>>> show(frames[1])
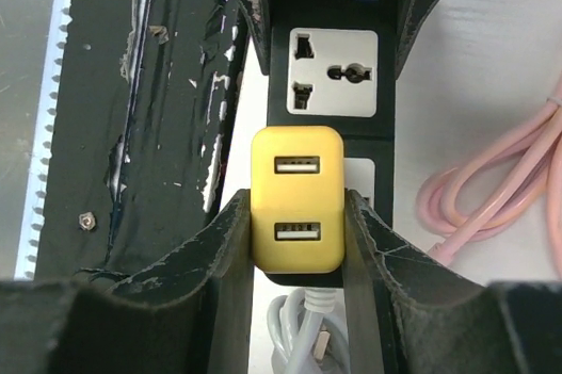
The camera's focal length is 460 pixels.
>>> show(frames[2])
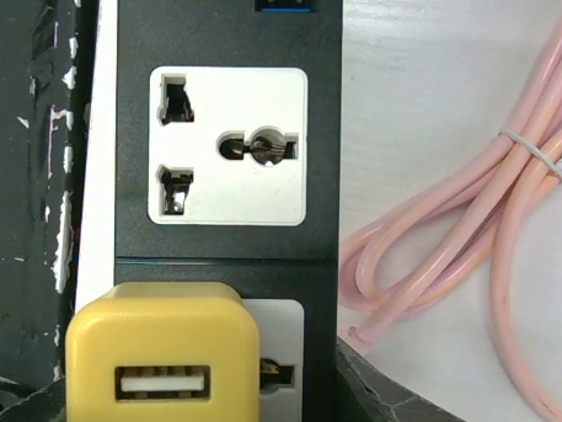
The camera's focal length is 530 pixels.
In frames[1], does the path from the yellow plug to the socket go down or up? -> Up
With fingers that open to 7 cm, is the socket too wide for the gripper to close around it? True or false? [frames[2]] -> False
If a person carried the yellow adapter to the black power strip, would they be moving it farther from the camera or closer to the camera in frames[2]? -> Farther
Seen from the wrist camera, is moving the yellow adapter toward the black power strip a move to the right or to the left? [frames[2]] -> Right
